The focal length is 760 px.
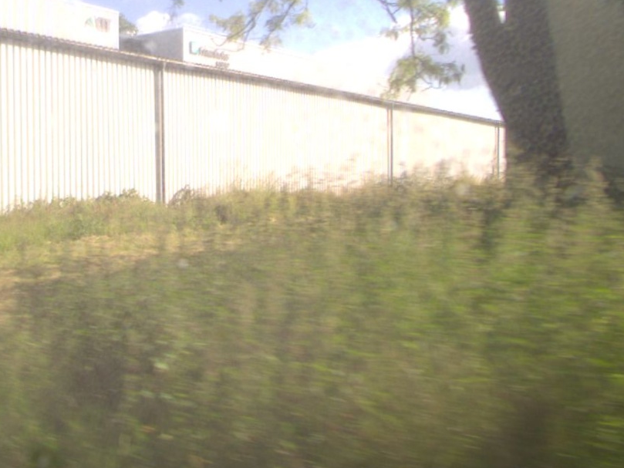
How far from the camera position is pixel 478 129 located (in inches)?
1699

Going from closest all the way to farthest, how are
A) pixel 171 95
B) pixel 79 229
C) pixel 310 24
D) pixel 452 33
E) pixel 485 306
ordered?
pixel 485 306, pixel 310 24, pixel 452 33, pixel 79 229, pixel 171 95

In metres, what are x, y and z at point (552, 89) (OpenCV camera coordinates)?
(2.39, -1.43, 8.35)

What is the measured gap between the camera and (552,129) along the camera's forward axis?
8.38 metres

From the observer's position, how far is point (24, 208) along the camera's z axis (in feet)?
50.4

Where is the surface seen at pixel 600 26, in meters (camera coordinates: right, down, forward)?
(3.67, -2.63, 10.73)

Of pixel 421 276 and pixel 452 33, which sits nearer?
pixel 421 276

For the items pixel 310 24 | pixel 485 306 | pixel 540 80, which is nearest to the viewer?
pixel 485 306

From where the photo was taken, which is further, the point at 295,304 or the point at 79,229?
the point at 79,229

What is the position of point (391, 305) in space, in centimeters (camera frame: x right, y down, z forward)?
(39, 36, 418)

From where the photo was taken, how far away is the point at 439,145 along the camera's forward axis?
38.0m

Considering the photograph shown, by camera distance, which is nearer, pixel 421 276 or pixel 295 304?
pixel 421 276

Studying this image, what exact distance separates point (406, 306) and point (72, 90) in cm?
1443

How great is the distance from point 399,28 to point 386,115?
1960 centimetres

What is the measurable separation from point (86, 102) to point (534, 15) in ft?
37.7

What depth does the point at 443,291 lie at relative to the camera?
420 centimetres

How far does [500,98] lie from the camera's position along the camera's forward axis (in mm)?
8471

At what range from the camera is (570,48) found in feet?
35.8

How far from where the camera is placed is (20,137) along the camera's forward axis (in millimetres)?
15481

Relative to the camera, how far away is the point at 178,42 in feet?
217

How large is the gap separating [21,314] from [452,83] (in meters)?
8.88

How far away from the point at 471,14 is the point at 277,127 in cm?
1685

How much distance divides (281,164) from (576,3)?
15.1m
